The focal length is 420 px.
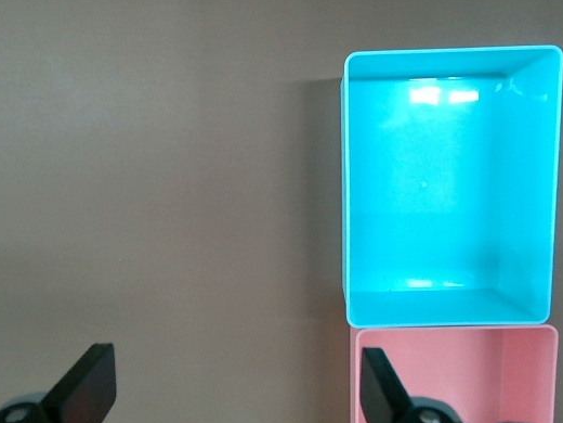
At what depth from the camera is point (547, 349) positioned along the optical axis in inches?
20.24

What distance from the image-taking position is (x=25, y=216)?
0.588 m

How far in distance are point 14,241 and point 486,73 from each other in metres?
0.693

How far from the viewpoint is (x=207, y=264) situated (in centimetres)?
59.5

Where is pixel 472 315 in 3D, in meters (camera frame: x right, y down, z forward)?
(0.231, 0.125, 0.514)

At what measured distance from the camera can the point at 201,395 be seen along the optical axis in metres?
0.621

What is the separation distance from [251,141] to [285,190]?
8.1 cm

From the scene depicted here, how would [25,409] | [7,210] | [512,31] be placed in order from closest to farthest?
[25,409], [512,31], [7,210]

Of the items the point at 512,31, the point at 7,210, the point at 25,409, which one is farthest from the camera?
the point at 7,210

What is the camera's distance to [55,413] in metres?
0.112

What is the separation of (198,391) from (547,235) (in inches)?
19.96

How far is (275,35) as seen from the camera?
553 mm

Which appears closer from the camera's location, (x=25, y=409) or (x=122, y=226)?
(x=25, y=409)

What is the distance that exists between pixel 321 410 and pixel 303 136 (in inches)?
15.74

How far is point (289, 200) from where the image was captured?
58.2cm

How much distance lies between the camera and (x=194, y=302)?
0.602 metres

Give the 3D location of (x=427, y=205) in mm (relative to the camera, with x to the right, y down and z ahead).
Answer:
(200, -8, 580)

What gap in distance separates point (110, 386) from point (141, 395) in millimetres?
541

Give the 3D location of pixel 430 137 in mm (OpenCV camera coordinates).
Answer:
(201, -100, 569)

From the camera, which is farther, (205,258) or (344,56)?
(205,258)

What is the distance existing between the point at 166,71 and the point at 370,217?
0.344 meters

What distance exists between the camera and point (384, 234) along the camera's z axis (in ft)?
1.923

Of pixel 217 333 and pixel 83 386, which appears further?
pixel 217 333
